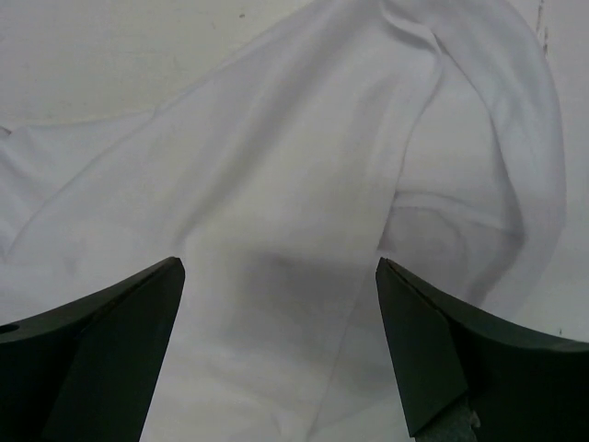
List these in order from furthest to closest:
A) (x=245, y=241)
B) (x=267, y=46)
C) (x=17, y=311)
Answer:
(x=17, y=311)
(x=245, y=241)
(x=267, y=46)

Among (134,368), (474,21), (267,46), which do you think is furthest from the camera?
(267,46)

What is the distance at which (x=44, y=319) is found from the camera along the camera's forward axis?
8.2 centimetres

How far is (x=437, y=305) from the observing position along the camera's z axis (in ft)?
0.31

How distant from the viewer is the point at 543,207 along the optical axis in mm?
192

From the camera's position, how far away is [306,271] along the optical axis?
233 mm

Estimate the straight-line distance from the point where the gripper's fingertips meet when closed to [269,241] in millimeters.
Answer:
88

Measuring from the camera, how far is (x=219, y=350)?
0.26 meters

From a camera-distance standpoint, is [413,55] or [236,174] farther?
[236,174]

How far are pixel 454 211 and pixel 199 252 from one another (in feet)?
0.55

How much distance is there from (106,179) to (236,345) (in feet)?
0.50

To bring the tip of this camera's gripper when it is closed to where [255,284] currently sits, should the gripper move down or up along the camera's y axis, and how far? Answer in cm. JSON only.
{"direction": "down", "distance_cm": 2.3}

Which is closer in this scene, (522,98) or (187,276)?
(522,98)

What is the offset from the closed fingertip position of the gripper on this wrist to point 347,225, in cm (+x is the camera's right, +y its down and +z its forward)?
(3.8, -1.7, 7.2)

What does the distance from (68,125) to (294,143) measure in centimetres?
17.2

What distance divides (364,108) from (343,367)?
0.17m

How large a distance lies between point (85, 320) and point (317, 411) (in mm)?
208

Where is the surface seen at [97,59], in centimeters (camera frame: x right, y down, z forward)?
(-13.6, -11.5, 24.6)

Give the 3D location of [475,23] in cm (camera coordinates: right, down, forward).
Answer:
(9.4, -10.5, 18.5)

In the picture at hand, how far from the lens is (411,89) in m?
0.20

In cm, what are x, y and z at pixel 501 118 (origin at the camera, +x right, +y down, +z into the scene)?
(11.0, -5.8, 19.0)

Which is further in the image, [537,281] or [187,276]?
[187,276]

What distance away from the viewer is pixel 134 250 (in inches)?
10.43

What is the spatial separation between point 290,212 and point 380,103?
0.08 meters

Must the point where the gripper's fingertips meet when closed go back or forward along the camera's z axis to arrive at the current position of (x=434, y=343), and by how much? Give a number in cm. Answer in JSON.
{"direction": "back", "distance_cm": 5.9}

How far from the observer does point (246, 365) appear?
257mm

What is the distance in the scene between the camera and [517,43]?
182mm
